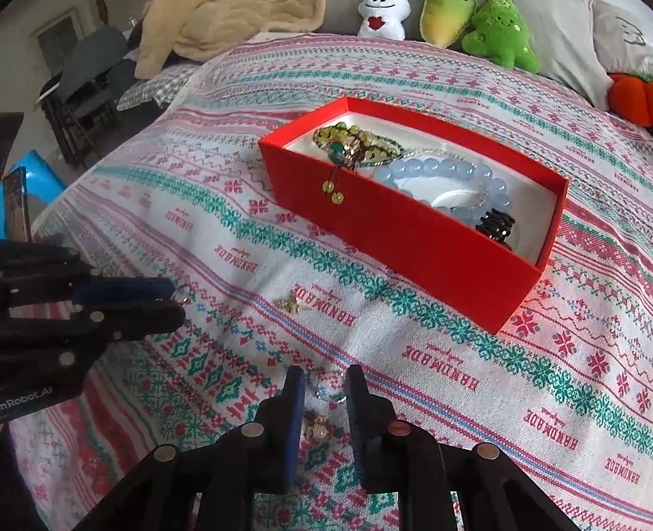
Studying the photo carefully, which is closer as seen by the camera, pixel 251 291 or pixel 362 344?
pixel 362 344

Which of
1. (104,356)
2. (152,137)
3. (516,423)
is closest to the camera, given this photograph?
(516,423)

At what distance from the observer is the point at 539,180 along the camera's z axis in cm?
13.9

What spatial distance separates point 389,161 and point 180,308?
0.466ft

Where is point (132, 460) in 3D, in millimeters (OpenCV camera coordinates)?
(-101, 96, 99)

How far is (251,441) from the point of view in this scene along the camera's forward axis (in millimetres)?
66

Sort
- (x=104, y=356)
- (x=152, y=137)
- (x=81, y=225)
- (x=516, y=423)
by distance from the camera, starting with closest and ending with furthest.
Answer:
(x=516, y=423) → (x=104, y=356) → (x=81, y=225) → (x=152, y=137)

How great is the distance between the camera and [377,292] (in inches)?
6.16

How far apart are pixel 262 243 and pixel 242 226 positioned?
0.097ft

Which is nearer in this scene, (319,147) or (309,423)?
(309,423)

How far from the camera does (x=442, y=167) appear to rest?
0.160 m

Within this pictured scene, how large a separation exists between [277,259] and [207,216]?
70mm

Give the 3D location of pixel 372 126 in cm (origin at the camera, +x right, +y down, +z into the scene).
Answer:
(3.4, -10.7, 20.1)

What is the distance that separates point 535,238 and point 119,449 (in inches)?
9.66

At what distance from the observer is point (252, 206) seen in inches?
8.60

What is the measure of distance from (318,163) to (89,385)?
0.194 meters

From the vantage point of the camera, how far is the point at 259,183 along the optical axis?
228mm

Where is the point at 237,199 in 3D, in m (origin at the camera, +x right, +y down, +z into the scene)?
(-0.069, -0.052, 0.216)

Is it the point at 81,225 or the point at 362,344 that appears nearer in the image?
the point at 362,344

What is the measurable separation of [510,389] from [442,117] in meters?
0.243

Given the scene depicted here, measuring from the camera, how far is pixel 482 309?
12.7cm

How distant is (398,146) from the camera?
0.181 metres

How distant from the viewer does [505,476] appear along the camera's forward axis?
0.048 metres
